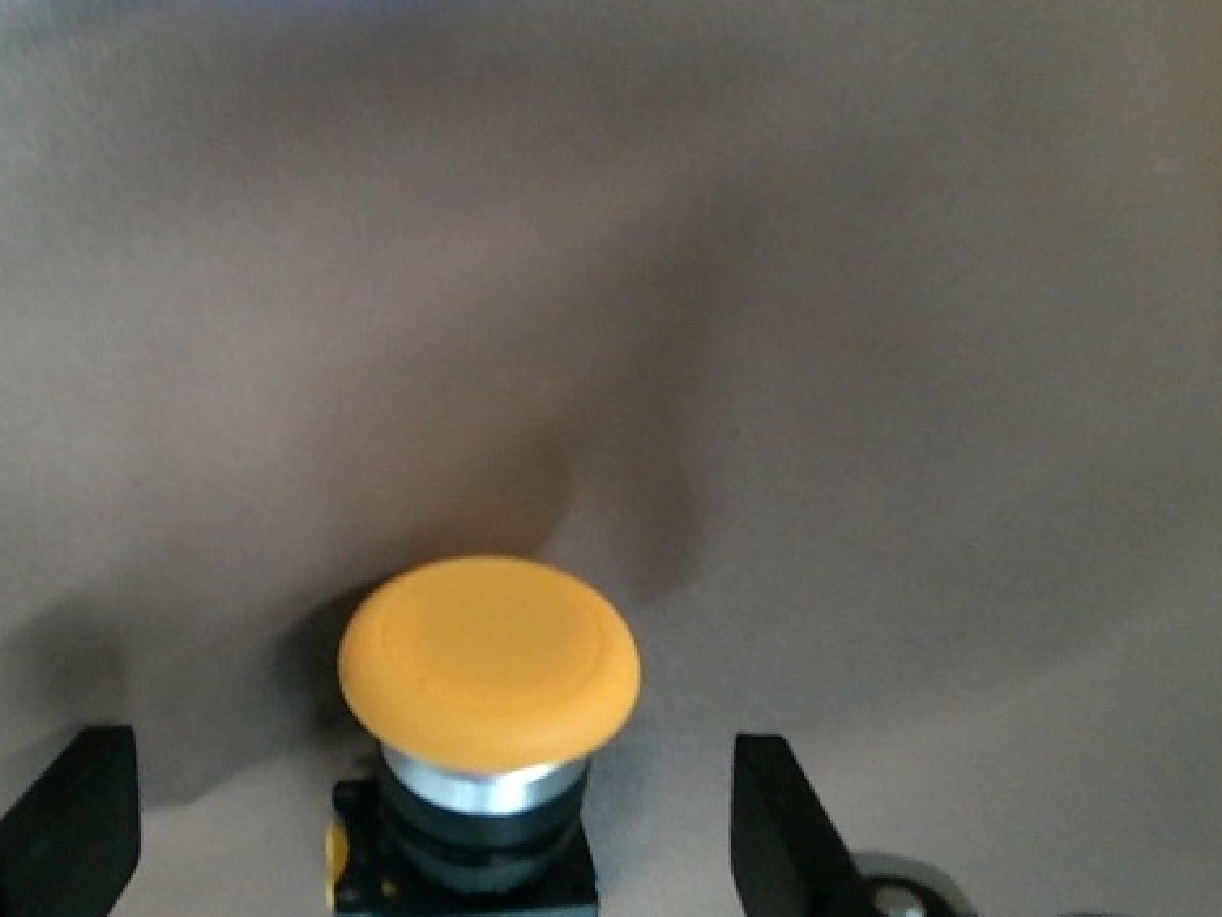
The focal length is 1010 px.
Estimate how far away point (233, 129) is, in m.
0.120
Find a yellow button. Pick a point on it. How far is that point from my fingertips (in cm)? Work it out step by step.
Where the fingertips would meet: at (446, 756), depth ≈ 16.4 cm
Yellow button: at (481, 664), depth ≈ 12.9 cm
Forward = object depth − fingertip depth = 12.9 − 16.4 = -3.5 cm
Right of the fingertips ≈ 0.7 cm
Down from the fingertips ≈ -2.5 cm
Total distance = √(forward² + right² + down²) = √((-3.5)² + 0.7² + (-2.5)²) = 4.4 cm
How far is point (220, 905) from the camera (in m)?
0.160
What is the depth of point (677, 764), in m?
0.166
